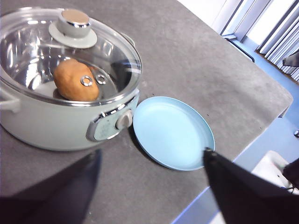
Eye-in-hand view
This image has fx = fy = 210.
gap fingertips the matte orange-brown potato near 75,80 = 269 mm.
